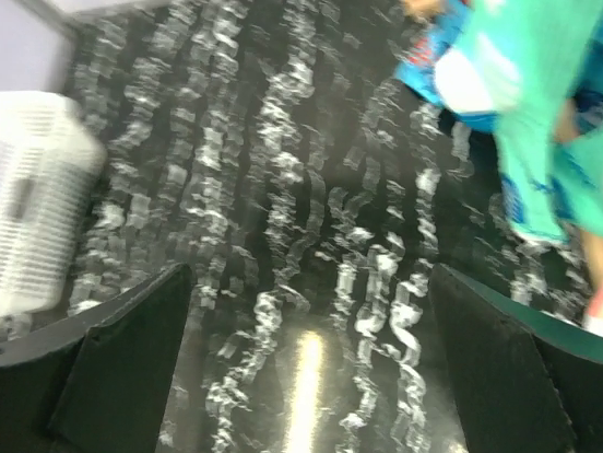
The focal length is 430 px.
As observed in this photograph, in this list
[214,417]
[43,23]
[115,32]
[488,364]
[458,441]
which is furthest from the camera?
[43,23]

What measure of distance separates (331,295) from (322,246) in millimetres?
62

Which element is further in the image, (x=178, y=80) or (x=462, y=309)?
(x=178, y=80)

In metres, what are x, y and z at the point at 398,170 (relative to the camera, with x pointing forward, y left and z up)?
(0.523, -0.119, 0.069)

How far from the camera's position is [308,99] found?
0.60 m

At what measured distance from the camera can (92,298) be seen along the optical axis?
644 millimetres

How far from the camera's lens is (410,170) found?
518mm

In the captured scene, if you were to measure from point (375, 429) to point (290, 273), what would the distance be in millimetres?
202

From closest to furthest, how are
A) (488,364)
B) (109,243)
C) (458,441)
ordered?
(488,364), (458,441), (109,243)

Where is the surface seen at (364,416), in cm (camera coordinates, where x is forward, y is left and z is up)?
(46.5, -6.9, -20.6)

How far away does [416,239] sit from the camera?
0.49m

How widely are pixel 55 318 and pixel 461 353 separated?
69.4 centimetres

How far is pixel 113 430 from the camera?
95 millimetres

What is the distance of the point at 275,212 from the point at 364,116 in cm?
17.2

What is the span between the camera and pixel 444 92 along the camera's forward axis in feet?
1.03

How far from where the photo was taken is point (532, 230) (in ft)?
1.17

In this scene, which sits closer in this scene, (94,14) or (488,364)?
(488,364)

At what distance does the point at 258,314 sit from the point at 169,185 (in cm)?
24.8

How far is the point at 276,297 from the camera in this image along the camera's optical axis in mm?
538

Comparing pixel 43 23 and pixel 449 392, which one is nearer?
pixel 449 392

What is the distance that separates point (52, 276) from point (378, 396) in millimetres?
527

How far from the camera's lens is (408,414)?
45.0cm

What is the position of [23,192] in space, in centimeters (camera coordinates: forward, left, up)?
(75.1, 48.5, 6.0)
